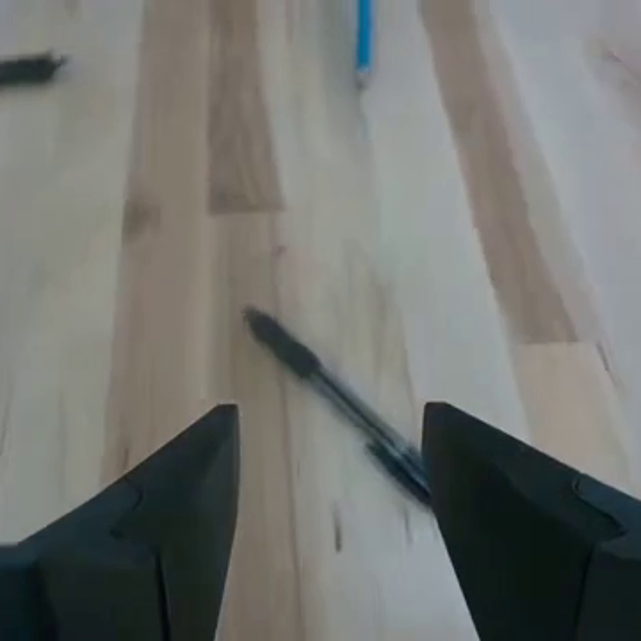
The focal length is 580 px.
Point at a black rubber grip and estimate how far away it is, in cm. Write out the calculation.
Pixel: (292, 353)
Edge pixels: (246, 310), (313, 372)
Apparent size = sqrt((313 - 246)^2 + (372 - 310)^2) = 91 px
Real size: about 4.2 cm
Distance from the camera = focal length * real size / apparent size = 580 * 4.2 / 91 = 26.8 cm
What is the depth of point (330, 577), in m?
0.212
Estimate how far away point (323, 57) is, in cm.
34.2
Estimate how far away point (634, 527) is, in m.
0.061
